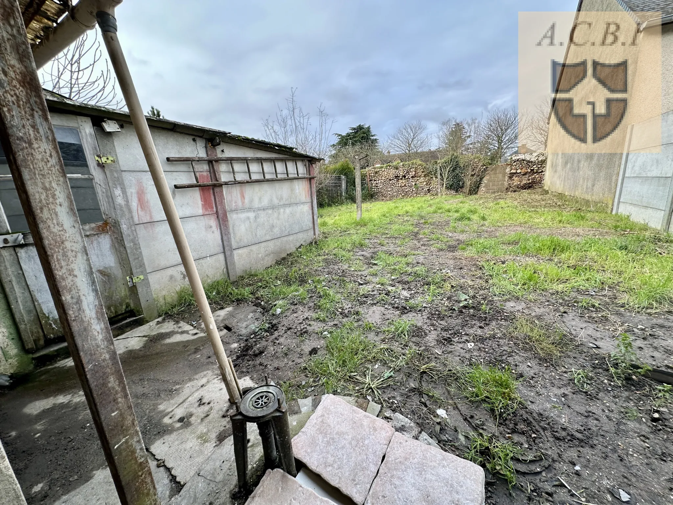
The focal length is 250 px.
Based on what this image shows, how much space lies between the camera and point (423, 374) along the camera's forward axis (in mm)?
1906

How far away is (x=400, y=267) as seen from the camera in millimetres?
4082

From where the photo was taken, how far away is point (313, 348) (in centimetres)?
232

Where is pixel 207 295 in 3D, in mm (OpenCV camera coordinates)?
(-1790, 600, 3463)

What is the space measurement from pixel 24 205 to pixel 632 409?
9.73 ft

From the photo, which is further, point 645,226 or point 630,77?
point 630,77

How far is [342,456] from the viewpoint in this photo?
1.17 meters

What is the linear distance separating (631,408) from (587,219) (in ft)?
21.1

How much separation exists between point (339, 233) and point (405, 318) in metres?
4.43

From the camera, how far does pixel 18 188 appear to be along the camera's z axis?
0.66 metres

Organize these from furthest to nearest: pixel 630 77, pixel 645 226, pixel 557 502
pixel 630 77, pixel 645 226, pixel 557 502

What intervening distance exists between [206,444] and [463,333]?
219 cm

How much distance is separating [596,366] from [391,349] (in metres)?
1.49

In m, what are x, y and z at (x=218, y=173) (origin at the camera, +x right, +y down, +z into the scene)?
(-1.79, -1.20, 3.78)

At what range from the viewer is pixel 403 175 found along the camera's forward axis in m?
14.0

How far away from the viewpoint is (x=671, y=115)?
14.7 ft

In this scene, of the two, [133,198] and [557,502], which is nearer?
[557,502]

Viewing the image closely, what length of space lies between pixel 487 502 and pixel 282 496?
93 centimetres

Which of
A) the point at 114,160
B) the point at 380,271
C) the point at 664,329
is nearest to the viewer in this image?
the point at 664,329

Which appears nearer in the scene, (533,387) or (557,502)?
(557,502)

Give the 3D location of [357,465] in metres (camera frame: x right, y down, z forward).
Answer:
(0.10, 0.97, 1.14)

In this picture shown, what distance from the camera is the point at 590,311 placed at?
8.18 ft

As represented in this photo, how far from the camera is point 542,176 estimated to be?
12.1m
